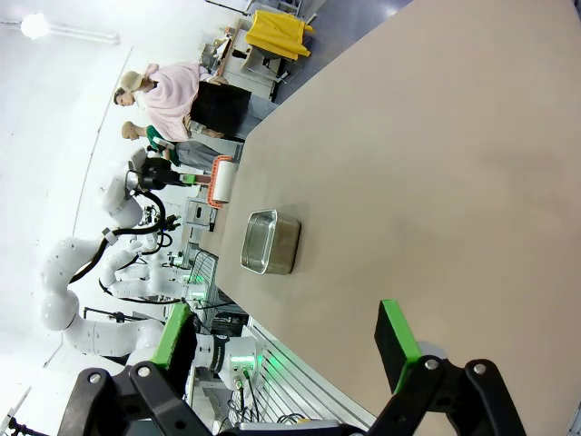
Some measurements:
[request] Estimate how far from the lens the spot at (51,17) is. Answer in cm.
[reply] approx. 325cm
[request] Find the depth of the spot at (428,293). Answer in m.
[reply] approx. 0.32m
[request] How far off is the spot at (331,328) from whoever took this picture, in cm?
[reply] approx. 46cm
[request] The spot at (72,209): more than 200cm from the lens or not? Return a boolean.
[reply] true
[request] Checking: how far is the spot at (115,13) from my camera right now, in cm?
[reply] approx. 354cm
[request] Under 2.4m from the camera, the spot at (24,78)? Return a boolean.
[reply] false
